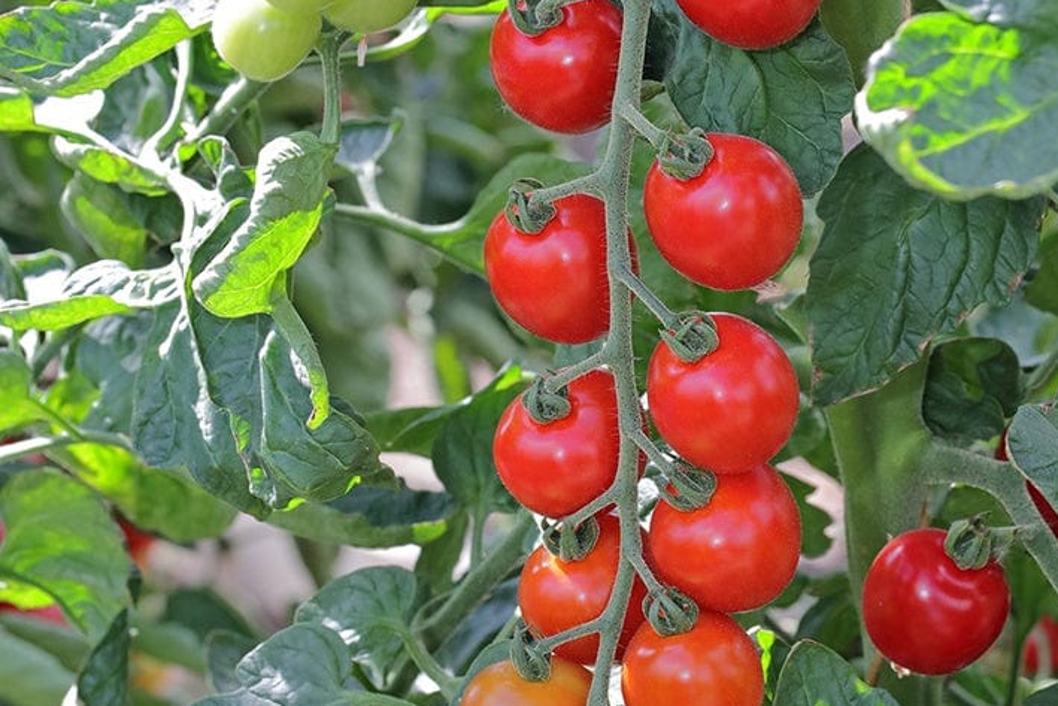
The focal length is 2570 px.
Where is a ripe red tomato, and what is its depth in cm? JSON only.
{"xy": [725, 399], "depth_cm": 47.8}
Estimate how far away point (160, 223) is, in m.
0.648
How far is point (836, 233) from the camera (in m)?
0.545
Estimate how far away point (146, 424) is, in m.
0.569
